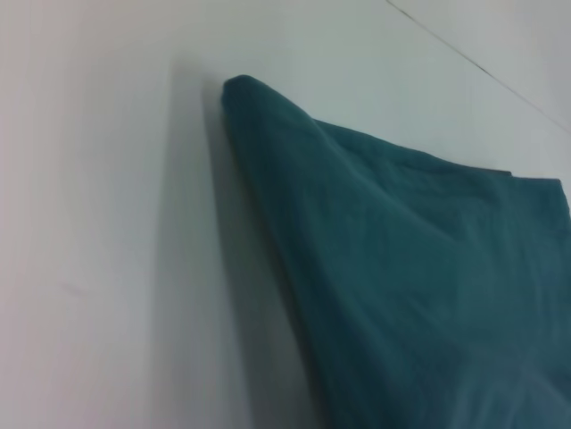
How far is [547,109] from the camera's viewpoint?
0.560 meters

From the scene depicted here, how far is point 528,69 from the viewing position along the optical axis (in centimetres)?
55.9

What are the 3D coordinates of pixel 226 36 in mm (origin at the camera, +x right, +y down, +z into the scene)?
(-25, -85, 256)

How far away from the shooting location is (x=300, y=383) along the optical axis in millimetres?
222

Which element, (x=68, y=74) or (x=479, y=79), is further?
(x=479, y=79)

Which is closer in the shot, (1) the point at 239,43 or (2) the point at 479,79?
(1) the point at 239,43

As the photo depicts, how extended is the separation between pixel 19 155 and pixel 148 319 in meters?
0.067

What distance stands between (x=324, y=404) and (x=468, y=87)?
0.311m

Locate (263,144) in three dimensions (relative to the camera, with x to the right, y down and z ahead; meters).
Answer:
(-0.007, -0.031, 0.229)

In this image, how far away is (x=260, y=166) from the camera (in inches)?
9.03

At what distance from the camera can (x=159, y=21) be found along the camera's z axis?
230 mm

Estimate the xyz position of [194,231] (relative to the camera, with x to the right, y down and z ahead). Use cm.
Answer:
(-3.3, 0.5, 20.8)

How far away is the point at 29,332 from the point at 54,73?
89mm

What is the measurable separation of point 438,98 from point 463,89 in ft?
0.161

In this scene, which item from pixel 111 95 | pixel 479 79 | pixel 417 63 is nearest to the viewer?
pixel 111 95

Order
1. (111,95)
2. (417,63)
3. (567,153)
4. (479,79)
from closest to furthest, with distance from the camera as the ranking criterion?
(111,95), (417,63), (479,79), (567,153)

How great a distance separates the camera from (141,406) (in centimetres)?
17.5

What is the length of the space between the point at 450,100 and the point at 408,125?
0.076 m

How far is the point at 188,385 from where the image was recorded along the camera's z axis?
0.618ft

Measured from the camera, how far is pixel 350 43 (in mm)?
333

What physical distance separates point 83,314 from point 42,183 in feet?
0.143

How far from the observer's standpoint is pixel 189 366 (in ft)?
0.625

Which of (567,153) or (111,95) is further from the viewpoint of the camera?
(567,153)
